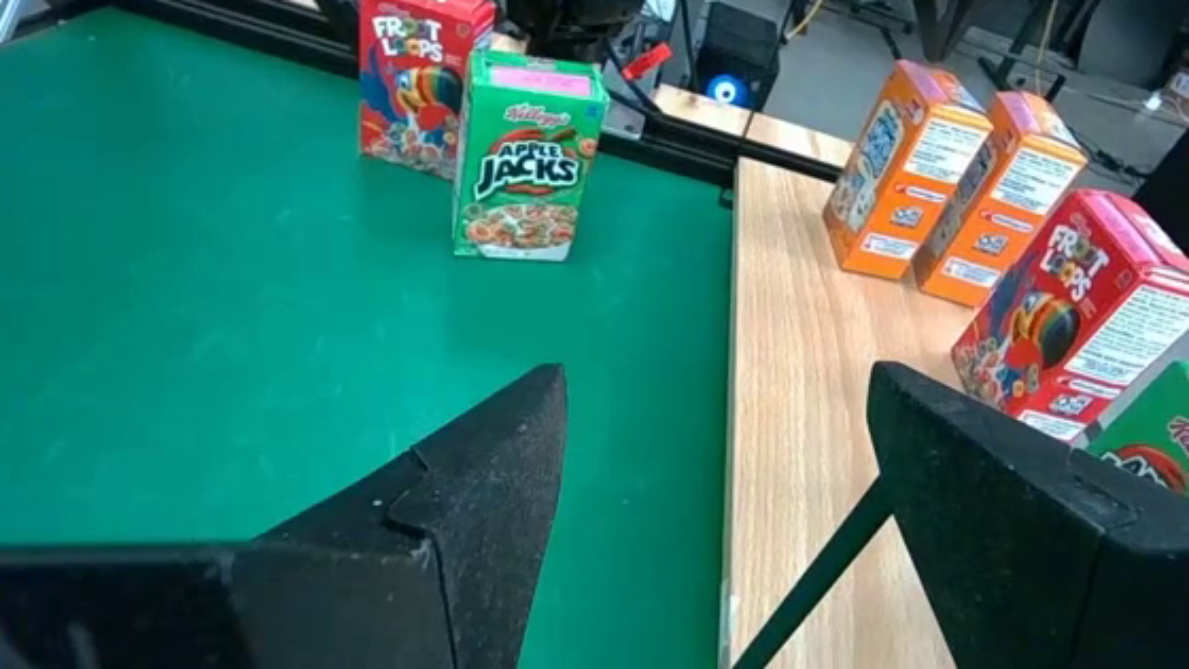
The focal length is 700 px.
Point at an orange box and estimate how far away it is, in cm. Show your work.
Location: (924, 134)
Edge pixels: (849, 269), (954, 77)
Span in the image = sqrt((954 - 849)^2 + (269 - 77)^2) = 219 px
True span ≈ 13.2 cm
Depth = focal length * true span / span in the image = 700 * 13.2 / 219 = 42.2 cm
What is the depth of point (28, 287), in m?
0.333
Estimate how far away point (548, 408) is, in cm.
9.2
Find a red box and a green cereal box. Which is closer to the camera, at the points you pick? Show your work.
Red box: at (1105, 294), depth ≈ 31.3 cm
Green cereal box: at (533, 96), depth ≈ 37.3 cm
Compare the depths: 31.3 < 37.3
Closer: red box
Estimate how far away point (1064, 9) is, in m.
4.165
